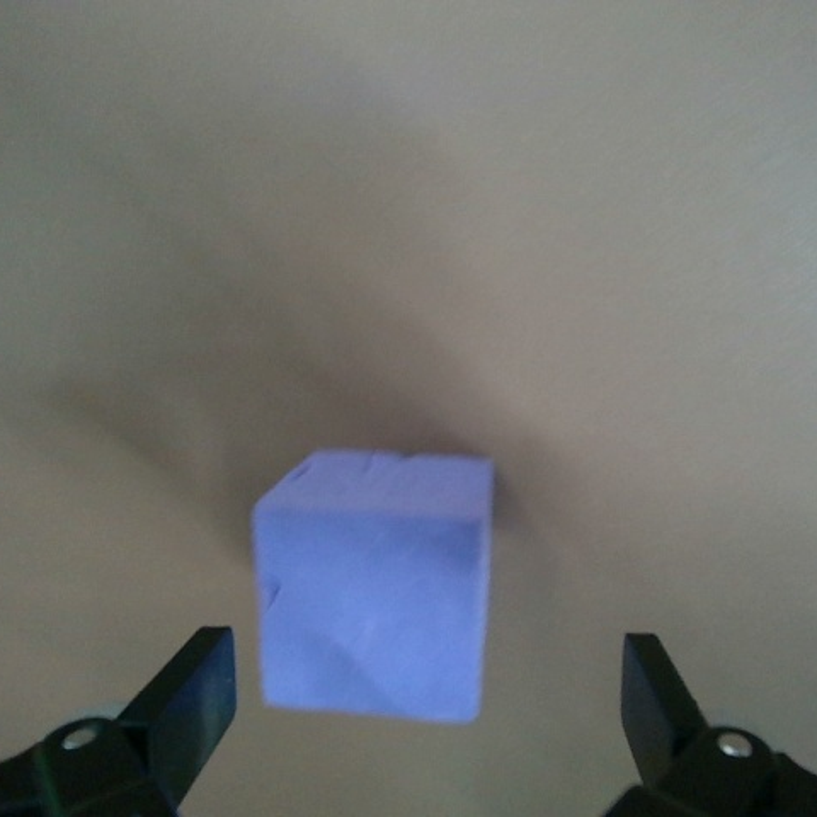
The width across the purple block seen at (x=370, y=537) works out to 6.0 centimeters.
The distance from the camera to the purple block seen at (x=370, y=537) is 16.5 centimeters.
